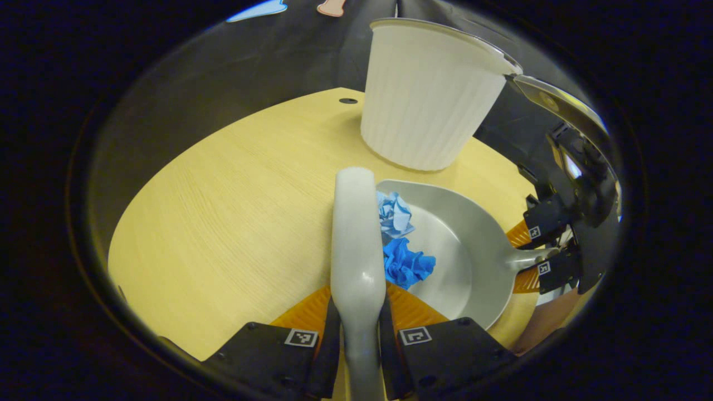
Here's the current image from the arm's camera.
The distance from the camera to point (378, 298) is 10.6 cm.
From where the picture was taken, the white ribbed garbage bin seen at (429, 94) is about 17.8 cm away.
Taking point (414, 123) as the reference, point (415, 164) is farther away by 6.9 cm.
The estimated depth of point (426, 313) from the camera is 8.6 cm.
The direct distance between point (415, 164) and point (291, 181) works out to 21.2 cm.
Point (408, 111) lies at roughly 21.7 cm from the camera.
